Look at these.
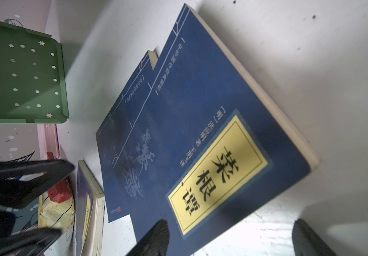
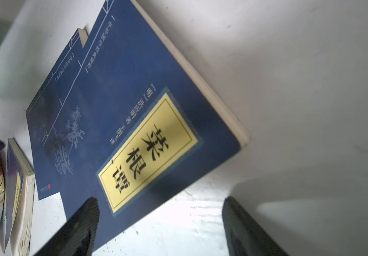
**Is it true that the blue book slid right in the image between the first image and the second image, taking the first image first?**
No.

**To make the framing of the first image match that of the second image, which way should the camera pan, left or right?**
Right.

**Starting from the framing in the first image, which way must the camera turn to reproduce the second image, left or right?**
Right.

